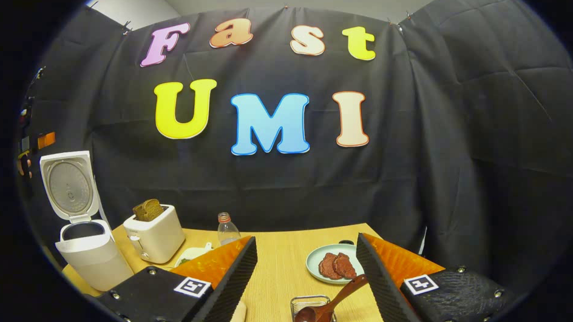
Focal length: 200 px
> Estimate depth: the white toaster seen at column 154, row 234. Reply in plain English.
Approximately 43.9 centimeters.
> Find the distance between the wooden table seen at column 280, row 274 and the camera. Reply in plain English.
Estimated at 46.2 centimeters.
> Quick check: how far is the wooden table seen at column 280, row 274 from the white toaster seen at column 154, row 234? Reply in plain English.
Around 38.9 centimeters.
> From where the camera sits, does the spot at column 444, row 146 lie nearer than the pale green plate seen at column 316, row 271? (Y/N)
N
